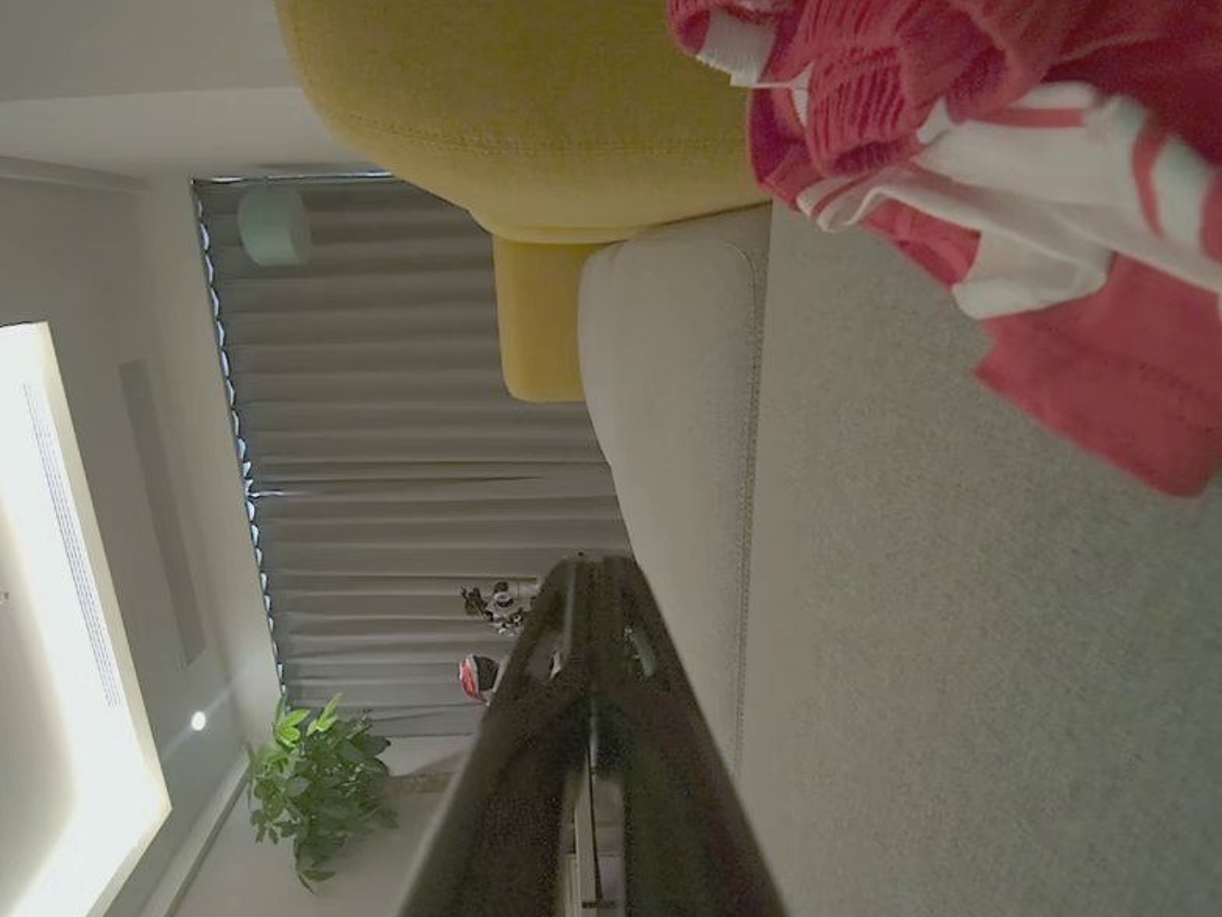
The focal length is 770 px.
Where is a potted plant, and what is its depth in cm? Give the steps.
Position in the image: (312, 782)
Edges: (256, 829), (376, 734)
Span in the image = √((376 - 256)² + (829 - 734)²) = 153 px
Physical span ≈ 69.3 cm
Depth = focal length × physical span / span in the image = 770 × 69.3 / 153 = 348.8 cm
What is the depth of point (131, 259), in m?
3.46
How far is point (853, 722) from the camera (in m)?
0.28
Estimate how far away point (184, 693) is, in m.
3.84
